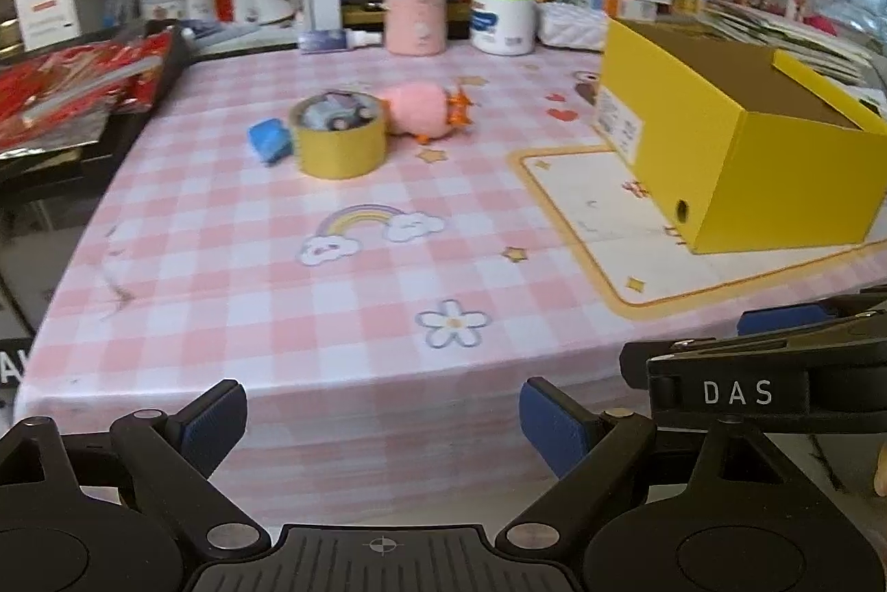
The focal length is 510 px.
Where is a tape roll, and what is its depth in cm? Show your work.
Location: (327, 153)
Opposite edges: (293, 140), (387, 133)
Size in pixels = sqrt((387 - 293)^2 + (140 - 133)^2) = 94 px
Real size: about 7.7 cm
Distance from the camera = focal length * real size / size in pixels = 510 * 7.7 / 94 = 41.8 cm
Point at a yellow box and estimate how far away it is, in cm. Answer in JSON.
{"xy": [754, 153], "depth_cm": 27.2}
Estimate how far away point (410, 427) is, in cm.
28.2
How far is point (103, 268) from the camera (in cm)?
33.5
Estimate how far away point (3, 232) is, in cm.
86.4
